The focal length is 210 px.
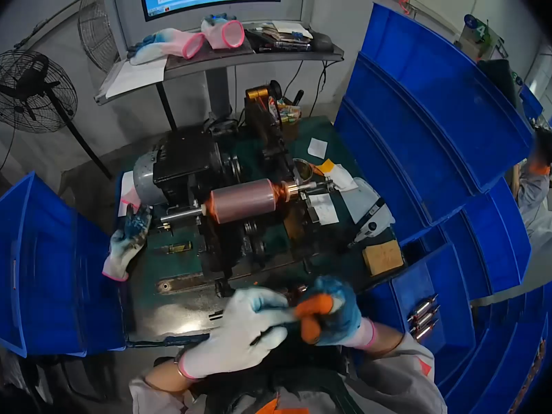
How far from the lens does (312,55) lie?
0.33 meters

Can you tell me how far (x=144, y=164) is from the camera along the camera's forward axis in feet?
1.19

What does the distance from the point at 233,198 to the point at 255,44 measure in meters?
0.31

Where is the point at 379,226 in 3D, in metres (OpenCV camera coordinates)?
(0.255, 0.048, 0.478)

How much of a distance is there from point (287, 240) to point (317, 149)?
0.30 meters

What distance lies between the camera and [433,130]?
33.2 centimetres

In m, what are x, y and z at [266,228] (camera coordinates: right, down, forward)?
(-0.020, 0.045, 0.436)

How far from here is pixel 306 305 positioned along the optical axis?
7.87 inches

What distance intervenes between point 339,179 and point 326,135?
6.96 inches

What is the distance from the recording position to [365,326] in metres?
0.26

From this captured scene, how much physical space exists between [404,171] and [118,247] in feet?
2.26

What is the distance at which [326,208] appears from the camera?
1.557ft

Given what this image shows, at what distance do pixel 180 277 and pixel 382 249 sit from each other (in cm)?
45.6

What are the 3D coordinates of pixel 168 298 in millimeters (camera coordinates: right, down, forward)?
(-224, 193, 375)

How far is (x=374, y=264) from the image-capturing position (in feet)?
1.43

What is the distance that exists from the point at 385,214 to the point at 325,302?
1.226 feet

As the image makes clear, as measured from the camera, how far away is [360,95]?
1.637 feet

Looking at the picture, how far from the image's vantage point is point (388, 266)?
435mm
